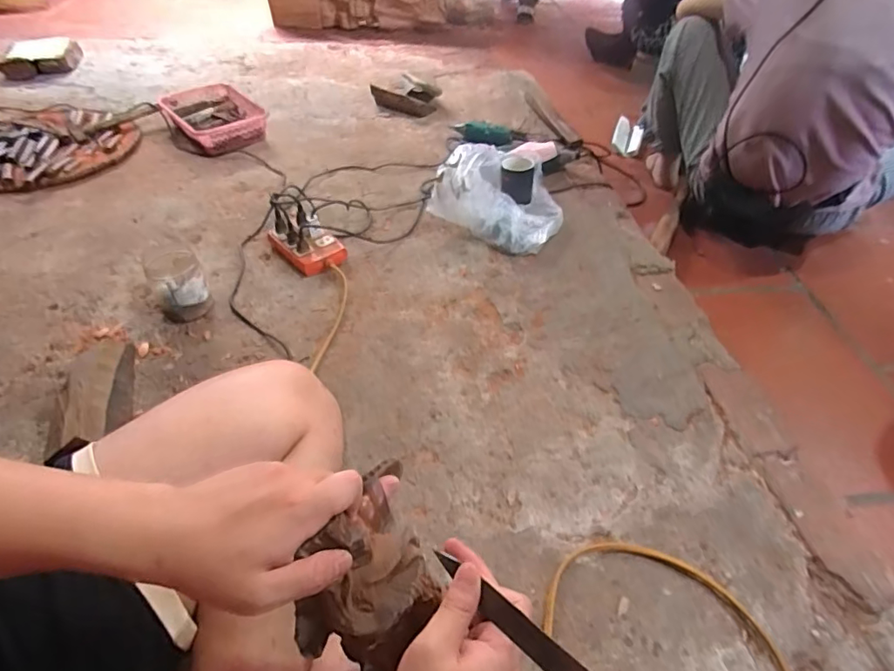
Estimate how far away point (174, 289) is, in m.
0.91
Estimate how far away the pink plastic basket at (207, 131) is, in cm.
154.8
